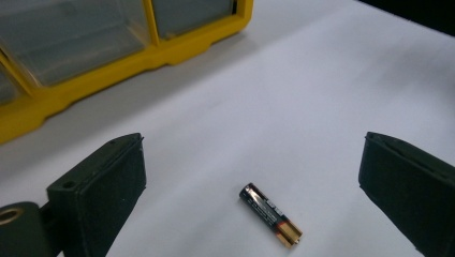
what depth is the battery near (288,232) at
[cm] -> 15.3
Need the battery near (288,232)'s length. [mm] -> 50
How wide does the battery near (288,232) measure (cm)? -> 1.3
